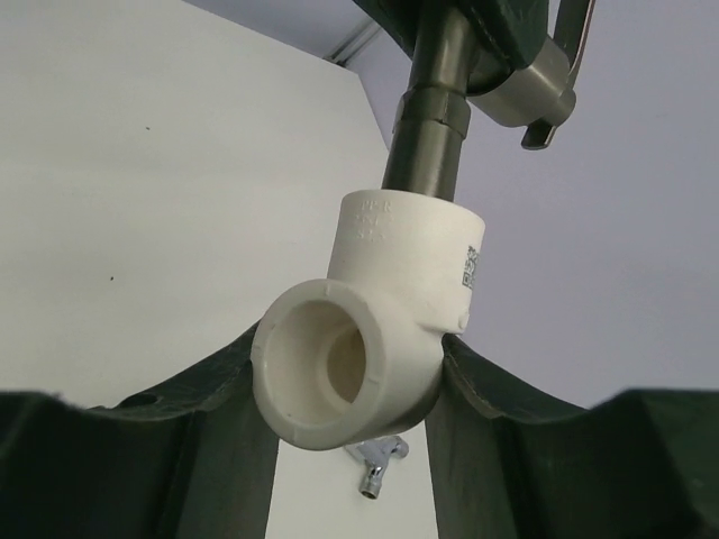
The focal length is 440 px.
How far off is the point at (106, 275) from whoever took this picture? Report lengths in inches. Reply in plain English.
Looks like 14.3 inches.
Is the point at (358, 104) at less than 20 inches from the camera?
no
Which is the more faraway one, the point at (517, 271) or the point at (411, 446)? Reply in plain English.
The point at (517, 271) is the more distant one.
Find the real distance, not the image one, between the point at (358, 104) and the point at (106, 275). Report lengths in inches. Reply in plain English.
Looks like 21.7 inches.
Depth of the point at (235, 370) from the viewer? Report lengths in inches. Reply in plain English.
I'd estimate 3.6 inches.
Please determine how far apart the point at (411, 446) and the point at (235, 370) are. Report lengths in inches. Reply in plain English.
Close to 19.8 inches.
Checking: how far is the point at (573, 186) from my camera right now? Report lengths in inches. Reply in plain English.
The camera is 23.9 inches from the point at (573, 186).
